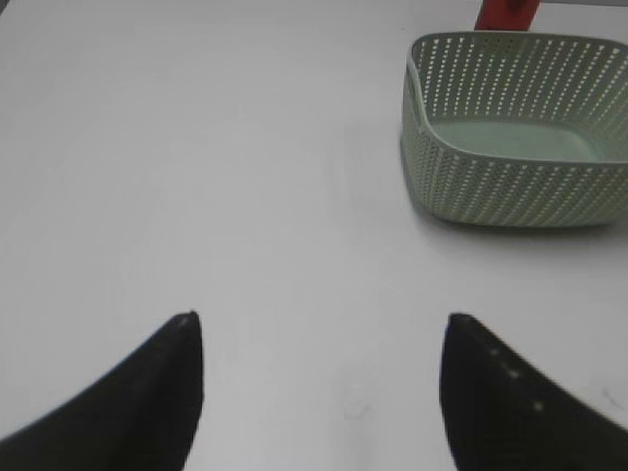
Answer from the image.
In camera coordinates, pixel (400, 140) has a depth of 0.500 metres.
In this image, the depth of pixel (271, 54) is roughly 0.576 metres.
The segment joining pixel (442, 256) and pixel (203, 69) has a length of 0.318 metres.
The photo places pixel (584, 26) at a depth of 0.641 metres.
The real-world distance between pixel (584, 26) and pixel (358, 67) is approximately 0.296 metres.
